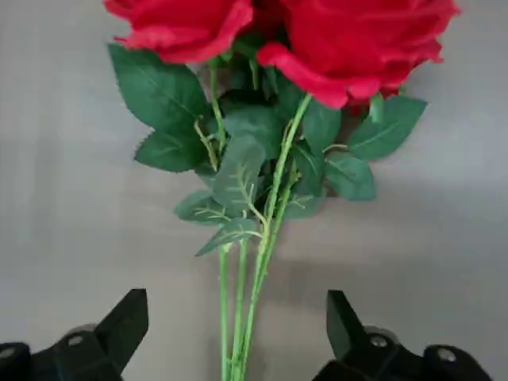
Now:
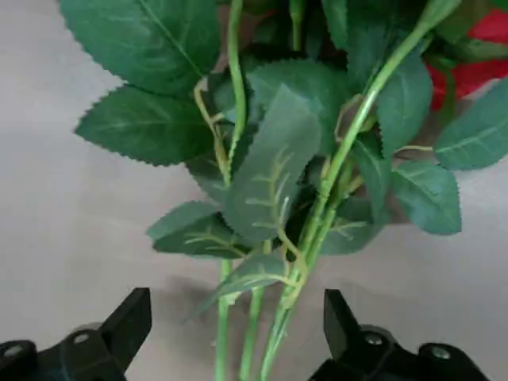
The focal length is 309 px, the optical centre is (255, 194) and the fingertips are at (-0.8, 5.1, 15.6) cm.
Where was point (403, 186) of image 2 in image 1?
[330, 172]
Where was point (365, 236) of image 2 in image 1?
[312, 205]
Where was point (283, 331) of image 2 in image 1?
[265, 271]
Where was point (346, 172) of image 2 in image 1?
[293, 165]
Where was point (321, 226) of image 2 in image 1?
[281, 200]
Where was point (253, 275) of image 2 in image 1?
[237, 231]
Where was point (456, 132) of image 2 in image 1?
[361, 135]
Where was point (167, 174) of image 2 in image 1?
[183, 176]
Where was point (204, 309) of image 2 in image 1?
[209, 254]
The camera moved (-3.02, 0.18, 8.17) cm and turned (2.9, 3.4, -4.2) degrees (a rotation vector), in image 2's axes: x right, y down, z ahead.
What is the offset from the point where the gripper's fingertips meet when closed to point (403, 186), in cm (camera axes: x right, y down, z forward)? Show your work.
Same point in image 1: (330, 172)
Lens distortion: small
Without the rotation = (330, 172) rotated by (-2.9, -3.4, 4.2) degrees = (312, 193)
Shift in x = 312 - 403 = -91 px
Pixels from centre = 312 - 255 = 57 px
Depth = (focal length * move right - pixels from centre * move ahead) / shift = (309 * (-3.02) - 57 * 8.17) / (-91) = (-933.18 - 465.69) / (-91) = -1398.87 / (-91) = 15.4 cm
Right of the camera = (x - centre x) * depth / focal length = (403 - 255) * 15.4 / 309 = 7.4 cm
Down from the camera = (y - centre y) * depth / focal length = (186 - 194) * 15.4 / 309 = -0.4 cm
Offset = (right, down, depth) - fingertips = (7.4, -0.4, 15.4) - (-0.8, 5.1, 15.6) = (8.2, -5.5, -0.2) cm
Between the fingers? no
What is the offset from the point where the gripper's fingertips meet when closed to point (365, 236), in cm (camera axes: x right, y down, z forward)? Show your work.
Same point in image 1: (312, 205)
Lens distortion: small
Without the rotation = (312, 205) rotated by (-2.9, -3.4, 4.2) degrees = (292, 224)
Shift in x = 292 - 365 = -73 px
Pixels from centre = 292 - 255 = 37 px
Depth = (focal length * move right - pixels from centre * move ahead) / shift = (309 * (-3.02) - 37 * 8.17) / (-73) = (-933.18 - 302.29) / (-73) = -1235.47 / (-73) = 16.9 cm
Right of the camera = (x - centre x) * depth / focal length = (365 - 255) * 16.9 / 309 = 6.0 cm
Down from the camera = (y - centre y) * depth / focal length = (236 - 194) * 16.9 / 309 = 2.3 cm
Offset = (right, down, depth) - fingertips = (6.0, 2.3, 16.9) - (-0.8, 5.1, 15.6) = (6.8, -2.8, 1.3) cm
Between the fingers? no
